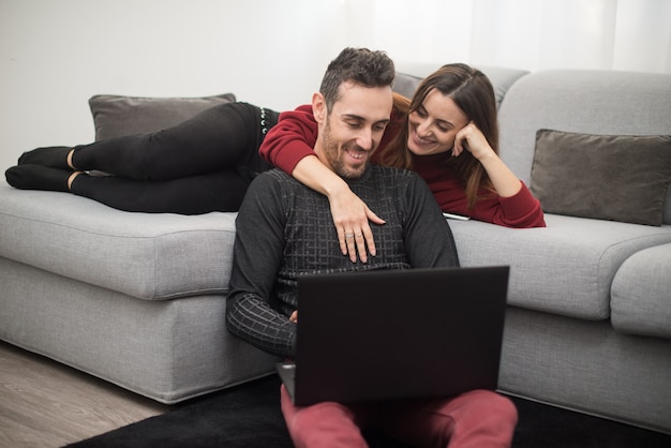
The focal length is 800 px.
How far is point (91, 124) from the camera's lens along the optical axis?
3375 millimetres

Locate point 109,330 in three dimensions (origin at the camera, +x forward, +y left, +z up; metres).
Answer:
(1.98, 0.56, -0.27)

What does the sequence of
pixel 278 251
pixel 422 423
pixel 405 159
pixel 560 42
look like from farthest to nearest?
pixel 560 42 → pixel 405 159 → pixel 278 251 → pixel 422 423

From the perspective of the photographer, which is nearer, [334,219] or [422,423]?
[422,423]

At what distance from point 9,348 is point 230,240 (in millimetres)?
874

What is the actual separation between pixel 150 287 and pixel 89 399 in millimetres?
376

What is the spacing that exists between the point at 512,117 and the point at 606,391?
3.72 ft

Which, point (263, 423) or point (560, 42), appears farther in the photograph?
point (560, 42)

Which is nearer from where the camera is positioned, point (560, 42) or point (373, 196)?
point (373, 196)

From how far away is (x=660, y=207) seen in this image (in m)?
2.32

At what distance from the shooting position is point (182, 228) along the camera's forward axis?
6.22 feet

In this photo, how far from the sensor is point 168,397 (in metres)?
1.88

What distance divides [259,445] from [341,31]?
2868mm

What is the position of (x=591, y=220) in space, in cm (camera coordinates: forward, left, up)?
(233, -75, 1)

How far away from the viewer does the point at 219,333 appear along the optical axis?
6.43ft

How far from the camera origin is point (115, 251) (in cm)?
187

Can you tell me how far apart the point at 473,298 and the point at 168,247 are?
0.82 meters

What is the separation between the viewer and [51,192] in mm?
2326

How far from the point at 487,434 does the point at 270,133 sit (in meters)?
1.02

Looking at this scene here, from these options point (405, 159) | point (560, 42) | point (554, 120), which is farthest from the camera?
point (560, 42)

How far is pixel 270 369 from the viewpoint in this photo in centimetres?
212

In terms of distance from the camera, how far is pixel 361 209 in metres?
1.82

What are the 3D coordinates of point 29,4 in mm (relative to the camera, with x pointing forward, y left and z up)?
(3039, 1168, 837)
